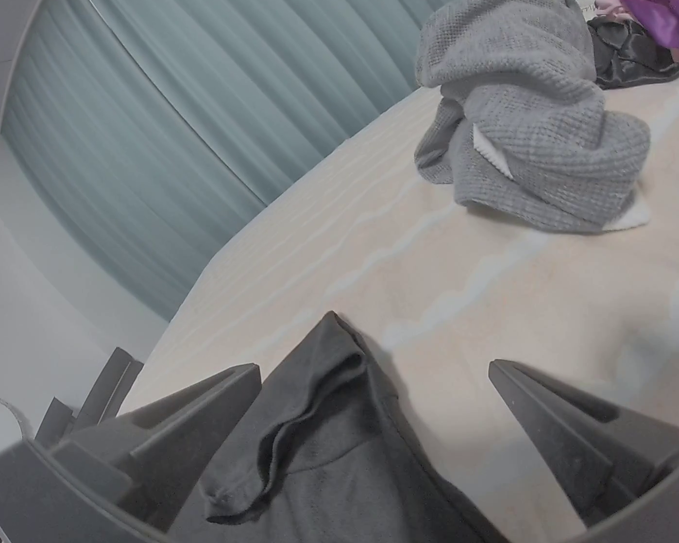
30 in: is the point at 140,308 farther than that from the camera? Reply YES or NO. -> YES
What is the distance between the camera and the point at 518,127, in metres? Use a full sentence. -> The camera sees the point at 518,127 at a depth of 0.083 m.
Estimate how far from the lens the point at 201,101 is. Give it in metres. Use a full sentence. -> The distance between the lens and the point at 201,101 is 1.060 m.
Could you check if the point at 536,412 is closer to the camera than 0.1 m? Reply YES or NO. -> YES
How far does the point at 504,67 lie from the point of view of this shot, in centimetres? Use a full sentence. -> The point at 504,67 is at a depth of 8.3 cm.
